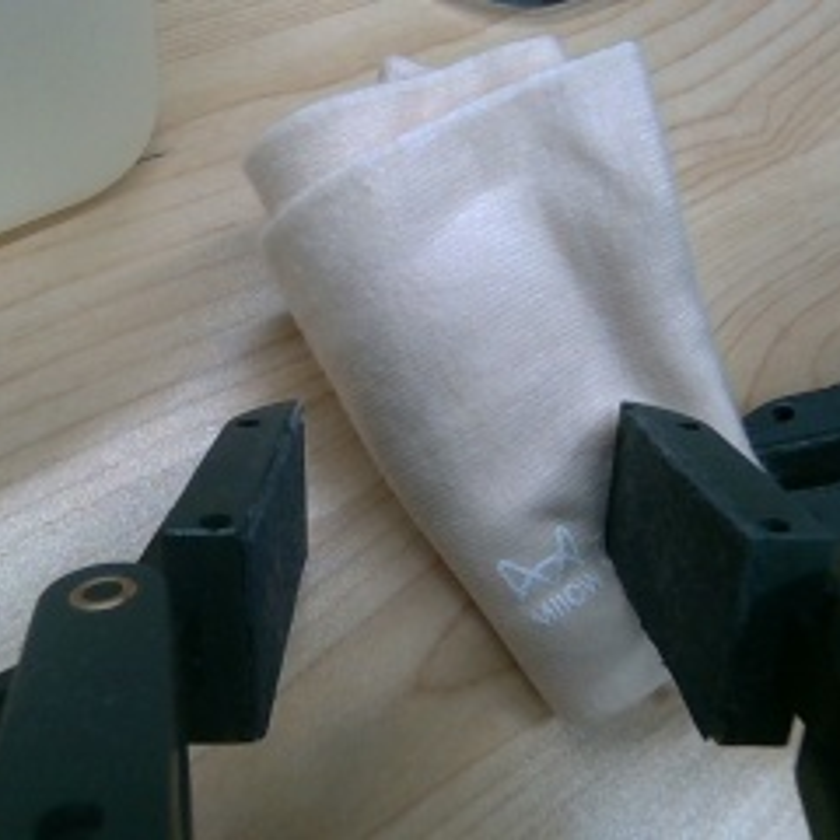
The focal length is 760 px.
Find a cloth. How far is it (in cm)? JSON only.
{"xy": [477, 253], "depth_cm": 9.7}
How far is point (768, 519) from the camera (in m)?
0.066
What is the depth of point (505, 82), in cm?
10.0
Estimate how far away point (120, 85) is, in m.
0.118
